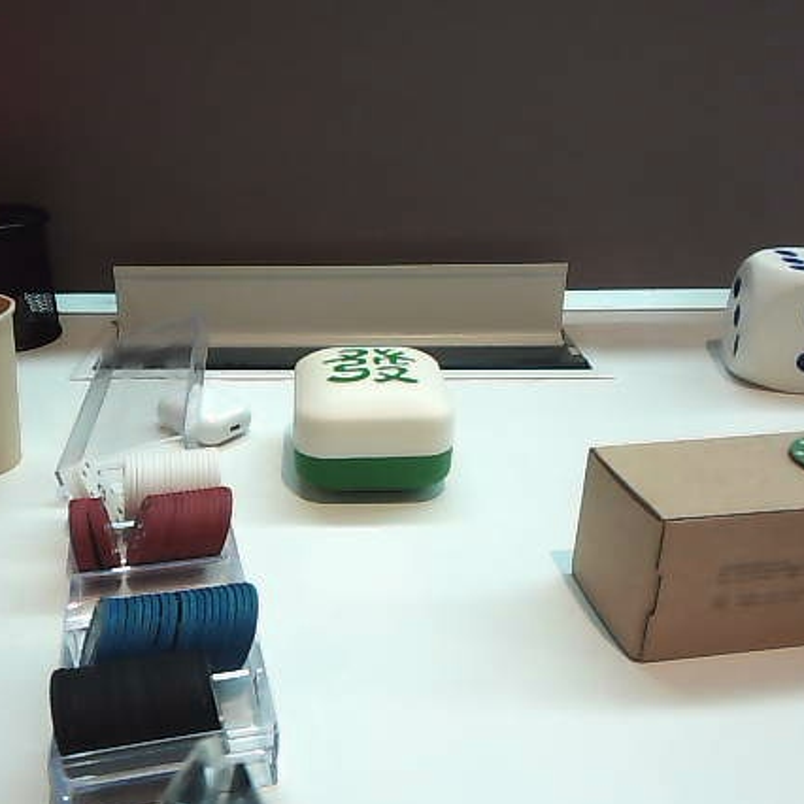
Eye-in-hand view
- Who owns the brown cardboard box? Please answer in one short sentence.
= The photo does not make it possible to tell who owns the cardboard box.
- What is the depth gap between the gripper fingertips and the white-and-green case at (370, 419), along the approach direction only? Give it in cm.
= 33.2
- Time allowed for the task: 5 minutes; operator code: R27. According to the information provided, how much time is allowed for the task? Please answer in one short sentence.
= The time allowed for the task is 5 minutes.
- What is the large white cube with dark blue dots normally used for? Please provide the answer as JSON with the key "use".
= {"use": "rolling to generate random numbers in games"}
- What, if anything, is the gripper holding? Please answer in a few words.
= Nothing is being held.
- Does the end effector have to travel left to line up with the white-and-green case at (370, 419)? Answer yes or no.
= No.
